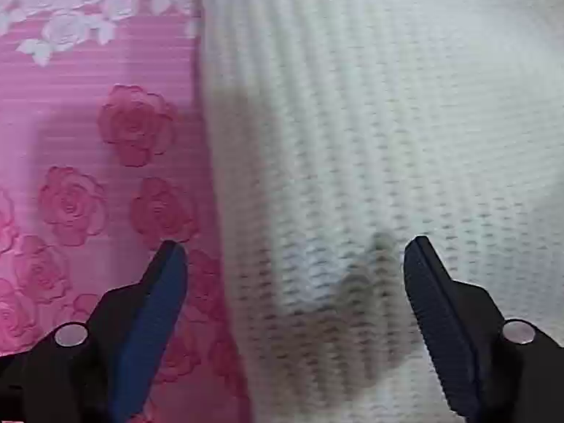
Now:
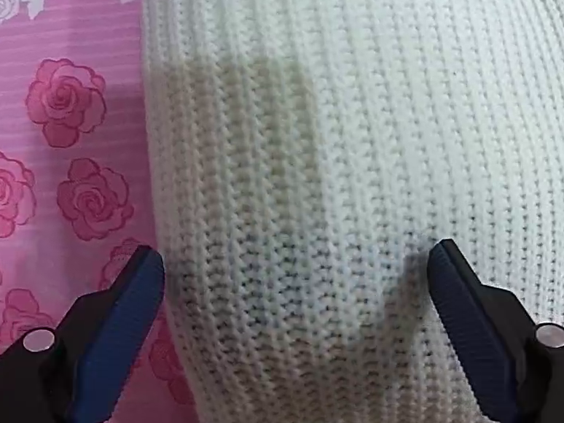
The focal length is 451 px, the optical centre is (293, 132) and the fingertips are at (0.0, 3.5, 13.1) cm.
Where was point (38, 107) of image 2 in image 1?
[110, 128]
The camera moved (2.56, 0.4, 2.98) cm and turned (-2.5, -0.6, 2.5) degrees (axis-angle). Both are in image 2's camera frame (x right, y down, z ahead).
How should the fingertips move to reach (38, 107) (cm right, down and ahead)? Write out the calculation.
In image 1: (110, 128)
Lens distortion: too large to triangulate
Depth by eye ≈ 17.1 cm
Right of the camera ≈ -10.9 cm
Down from the camera ≈ -1.1 cm
Offset = (right, down, depth) − fingertips = (-10.9, -1.1, 17.1) − (0.0, 3.5, 13.1) = (-10.9, -4.6, 4.0) cm
Between the fingers? no
